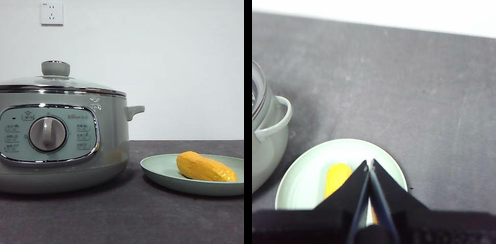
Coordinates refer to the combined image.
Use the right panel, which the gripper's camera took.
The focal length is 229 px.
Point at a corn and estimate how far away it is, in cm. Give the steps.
Position in the image: (336, 178)
Endpoints: (324, 189), (345, 164)
Apparent size = √((345 − 324)² + (189 − 164)²) = 33 px
True size ≈ 5.0 cm
Depth = focal length × true size ÷ apparent size = 229 × 5.0 ÷ 33 = 34.7 cm
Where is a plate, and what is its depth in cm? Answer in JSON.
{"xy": [304, 187], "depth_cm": 38.0}
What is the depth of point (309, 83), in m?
0.559
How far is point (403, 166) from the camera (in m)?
0.413
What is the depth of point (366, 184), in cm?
10.5
